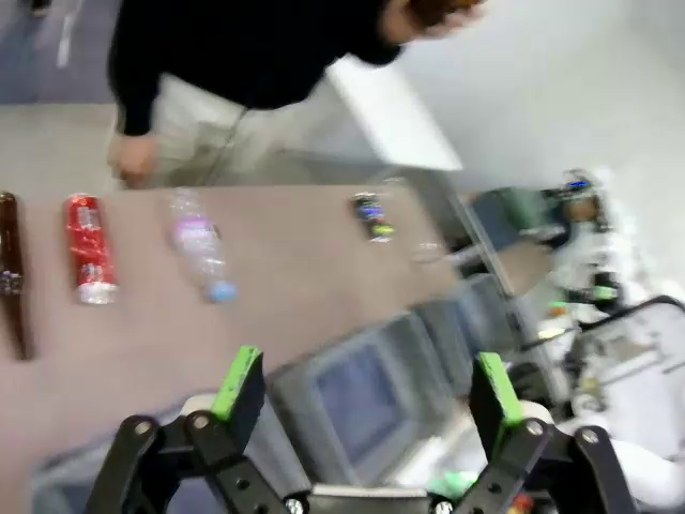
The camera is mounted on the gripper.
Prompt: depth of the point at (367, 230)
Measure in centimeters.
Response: 79.0 cm

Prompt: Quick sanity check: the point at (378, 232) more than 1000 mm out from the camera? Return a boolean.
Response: False

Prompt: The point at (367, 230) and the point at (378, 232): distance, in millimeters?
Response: 25 mm

